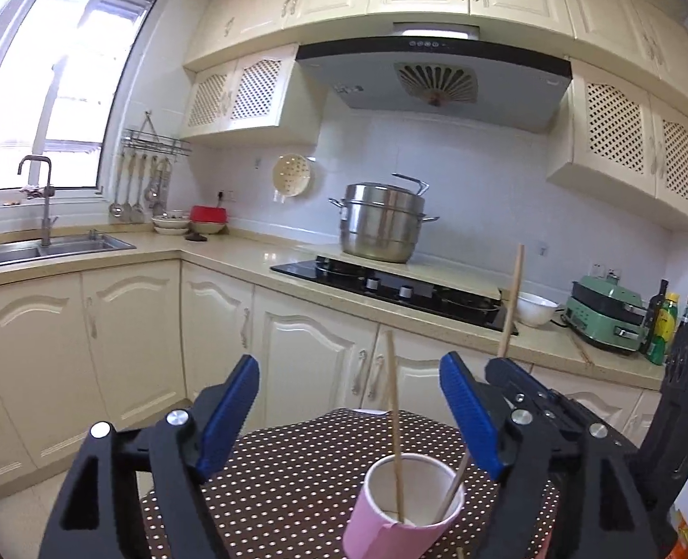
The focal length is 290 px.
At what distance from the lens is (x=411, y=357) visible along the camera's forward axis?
0.687 metres

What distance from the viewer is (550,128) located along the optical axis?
0.792 m

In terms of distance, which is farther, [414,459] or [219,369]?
[219,369]

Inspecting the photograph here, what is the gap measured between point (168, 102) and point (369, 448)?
5.504 feet

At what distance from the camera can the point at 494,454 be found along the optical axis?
0.061m

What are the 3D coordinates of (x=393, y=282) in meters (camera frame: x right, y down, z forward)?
(0.148, 0.010, 0.873)

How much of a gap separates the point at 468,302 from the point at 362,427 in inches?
21.80

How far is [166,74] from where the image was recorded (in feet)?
3.373

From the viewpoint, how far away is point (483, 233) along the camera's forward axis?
104.6 cm

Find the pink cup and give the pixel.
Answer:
(411, 514)

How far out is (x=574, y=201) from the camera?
86.0 centimetres

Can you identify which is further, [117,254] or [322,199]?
[322,199]

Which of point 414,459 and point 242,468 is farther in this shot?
point 242,468

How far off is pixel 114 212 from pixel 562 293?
2.023 meters

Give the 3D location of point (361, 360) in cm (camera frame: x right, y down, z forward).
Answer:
(4.5, 21.2, 75.1)

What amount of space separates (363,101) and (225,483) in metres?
1.304

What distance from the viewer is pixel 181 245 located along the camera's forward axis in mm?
1054

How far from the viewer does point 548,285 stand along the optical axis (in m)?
0.961
